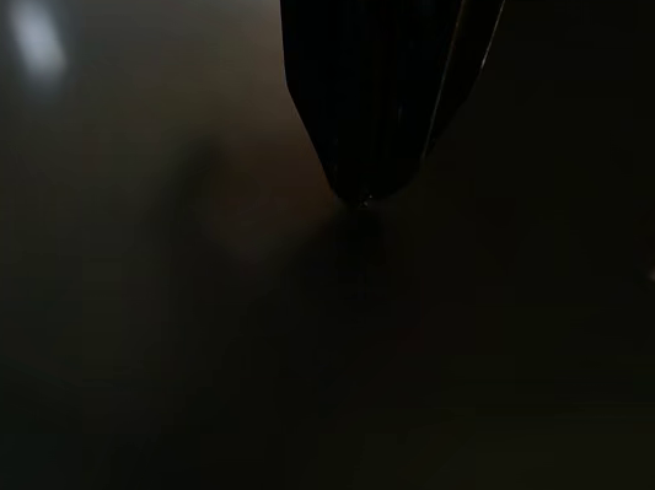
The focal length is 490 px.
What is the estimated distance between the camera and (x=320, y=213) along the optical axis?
94 millimetres

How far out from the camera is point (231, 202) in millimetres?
93

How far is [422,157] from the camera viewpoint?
0.078 m

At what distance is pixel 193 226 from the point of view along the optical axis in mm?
89

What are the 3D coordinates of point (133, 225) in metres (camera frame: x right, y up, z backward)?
(-0.035, 0.004, -0.088)

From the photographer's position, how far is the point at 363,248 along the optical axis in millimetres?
90

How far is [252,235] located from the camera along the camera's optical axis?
9.0cm

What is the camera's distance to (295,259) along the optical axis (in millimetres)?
88

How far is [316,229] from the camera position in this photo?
0.092 metres

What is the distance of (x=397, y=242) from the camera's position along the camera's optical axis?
9.1 cm
